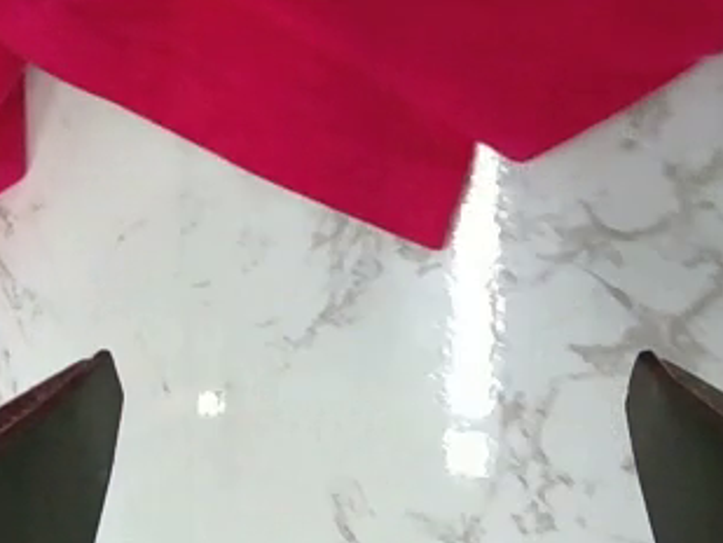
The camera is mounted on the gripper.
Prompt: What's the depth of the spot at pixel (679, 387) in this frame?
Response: 0.127 m

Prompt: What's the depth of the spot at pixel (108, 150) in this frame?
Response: 0.303 m

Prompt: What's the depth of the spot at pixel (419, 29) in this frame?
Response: 0.231 m

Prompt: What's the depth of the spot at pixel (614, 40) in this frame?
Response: 0.213 m

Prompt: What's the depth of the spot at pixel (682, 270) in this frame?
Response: 0.226 m

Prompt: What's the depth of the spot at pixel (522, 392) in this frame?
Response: 0.252 m

